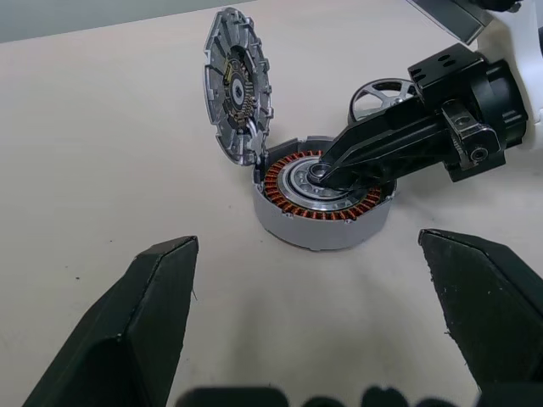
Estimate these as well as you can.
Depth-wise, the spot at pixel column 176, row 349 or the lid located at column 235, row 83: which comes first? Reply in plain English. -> It looks like the spot at pixel column 176, row 349 is nearer.
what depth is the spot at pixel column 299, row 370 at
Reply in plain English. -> 14.1 centimetres, roughly.
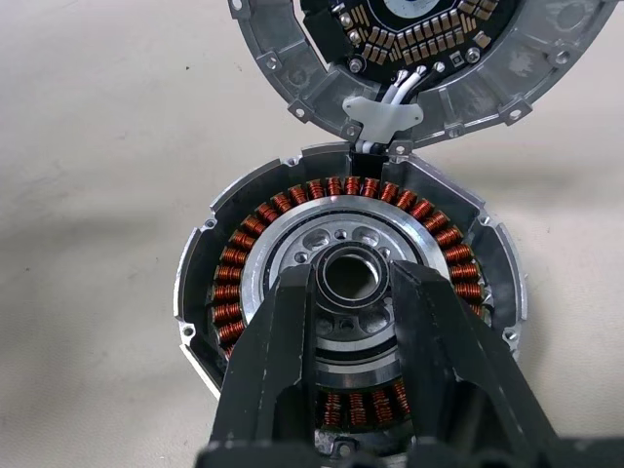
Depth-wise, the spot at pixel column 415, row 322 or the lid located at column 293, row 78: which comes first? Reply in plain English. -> It looks like the spot at pixel column 415, row 322 is nearer.
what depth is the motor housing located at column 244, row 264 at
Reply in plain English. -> 11.4 centimetres, roughly.
